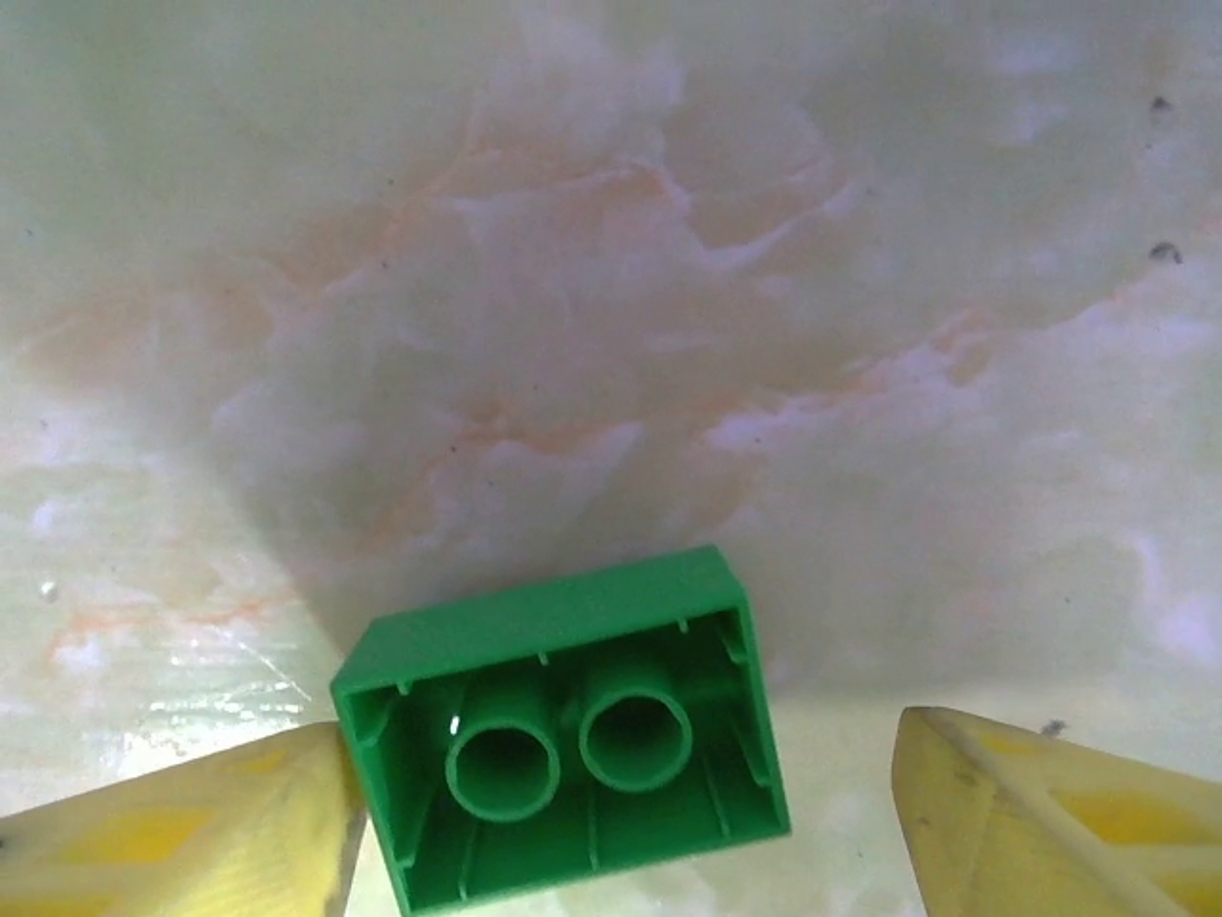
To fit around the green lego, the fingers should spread 4.7 cm.
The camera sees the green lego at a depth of 9.1 cm.
